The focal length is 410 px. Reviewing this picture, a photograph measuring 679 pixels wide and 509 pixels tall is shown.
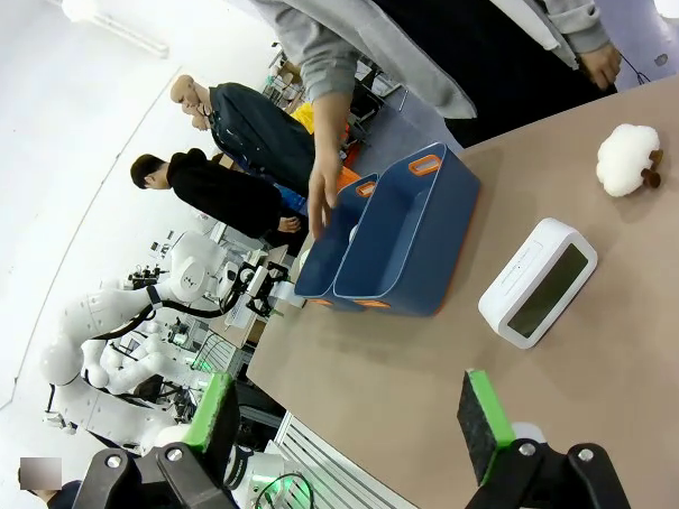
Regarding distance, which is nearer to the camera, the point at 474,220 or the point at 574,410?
the point at 574,410

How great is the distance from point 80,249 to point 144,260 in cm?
80.2

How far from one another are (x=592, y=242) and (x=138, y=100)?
5370 mm

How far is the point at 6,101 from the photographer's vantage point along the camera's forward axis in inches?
138.56

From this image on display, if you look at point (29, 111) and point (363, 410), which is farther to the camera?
point (29, 111)

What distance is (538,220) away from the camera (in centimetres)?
49.7

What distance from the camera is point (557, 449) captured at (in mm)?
323

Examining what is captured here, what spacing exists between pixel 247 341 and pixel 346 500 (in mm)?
1508

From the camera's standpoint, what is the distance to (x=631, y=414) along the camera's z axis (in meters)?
0.28

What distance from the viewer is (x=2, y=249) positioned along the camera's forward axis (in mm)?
3487

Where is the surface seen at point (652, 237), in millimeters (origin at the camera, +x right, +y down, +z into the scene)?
(320, -21, 332)

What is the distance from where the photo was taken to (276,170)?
2364mm

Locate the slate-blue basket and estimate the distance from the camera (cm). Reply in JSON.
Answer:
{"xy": [394, 233], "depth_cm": 77.7}

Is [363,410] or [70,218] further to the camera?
[70,218]

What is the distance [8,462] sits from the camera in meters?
3.04

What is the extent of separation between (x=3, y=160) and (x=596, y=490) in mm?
5388

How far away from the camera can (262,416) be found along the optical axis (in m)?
2.14

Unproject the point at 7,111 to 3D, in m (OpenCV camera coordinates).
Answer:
(-3.985, -1.765, 3.532)
